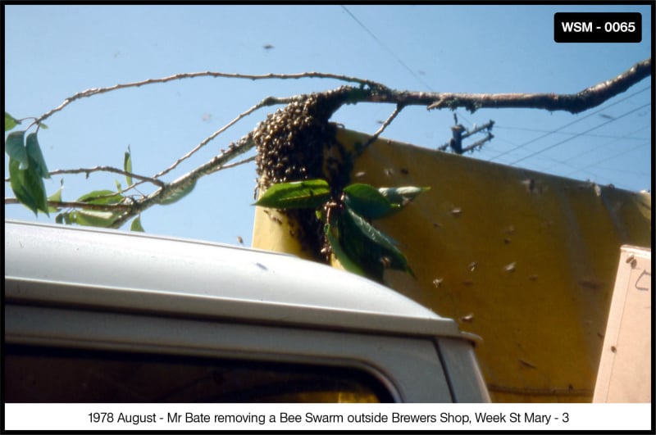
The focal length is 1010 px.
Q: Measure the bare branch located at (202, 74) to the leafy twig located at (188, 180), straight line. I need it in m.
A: Approx. 0.25 m.
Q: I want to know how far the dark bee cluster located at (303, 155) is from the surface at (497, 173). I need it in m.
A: Approx. 0.39 m.
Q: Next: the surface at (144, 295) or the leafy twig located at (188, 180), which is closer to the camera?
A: The surface at (144, 295).
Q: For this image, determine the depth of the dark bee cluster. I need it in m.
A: Approx. 1.94 m.
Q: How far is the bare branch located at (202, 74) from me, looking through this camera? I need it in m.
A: Approx. 1.95 m.
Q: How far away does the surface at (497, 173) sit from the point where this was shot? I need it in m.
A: Approx. 2.01 m.
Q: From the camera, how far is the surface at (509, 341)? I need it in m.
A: Approx. 1.88 m.
